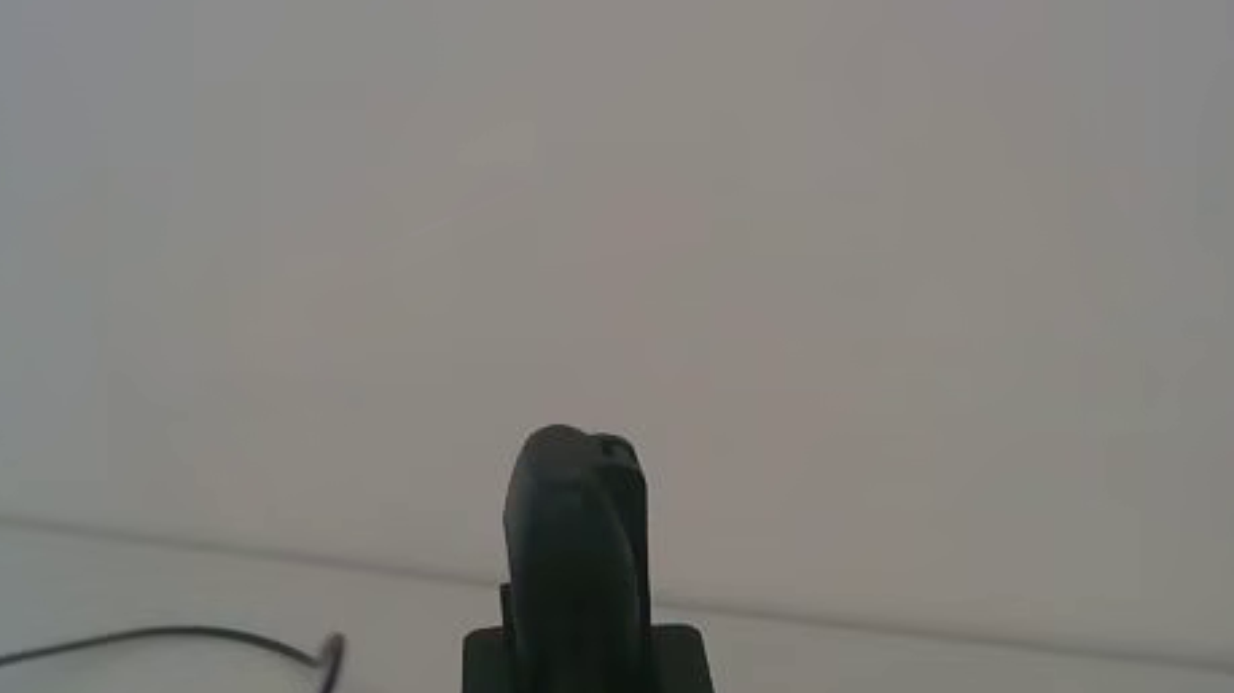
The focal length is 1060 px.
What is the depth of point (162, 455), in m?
0.690
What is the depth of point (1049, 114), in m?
0.380
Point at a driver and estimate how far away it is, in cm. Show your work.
Position in the image: (571, 578)
Opposite edges: (513, 656), (652, 650)
Apparent size = √((652 − 513)² + (656 − 650)²) = 139 px
Actual size ≈ 2.1 cm
Depth = focal length × actual size ÷ apparent size = 1060 × 2.1 ÷ 139 = 16.0 cm
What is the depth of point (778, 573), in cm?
51.8
